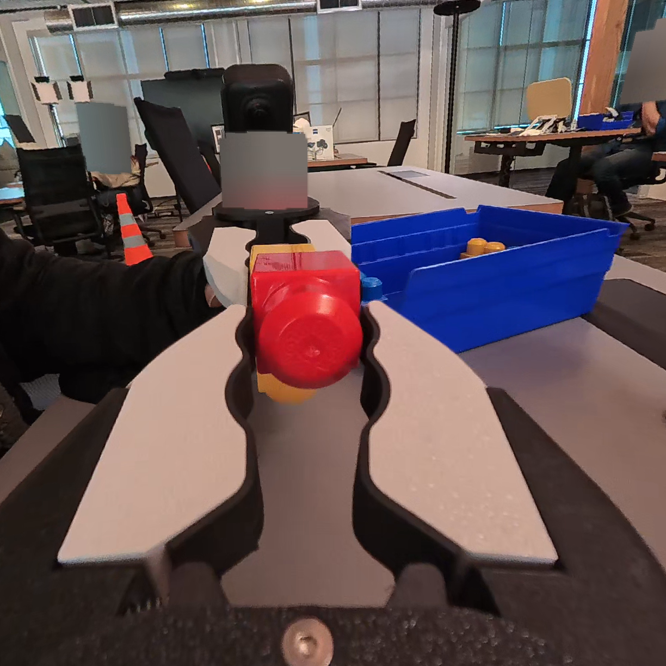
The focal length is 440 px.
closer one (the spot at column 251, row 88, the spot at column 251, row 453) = spot at column 251, row 453
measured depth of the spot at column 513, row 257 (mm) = 420
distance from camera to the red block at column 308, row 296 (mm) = 111
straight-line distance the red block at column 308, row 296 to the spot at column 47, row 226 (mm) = 3683
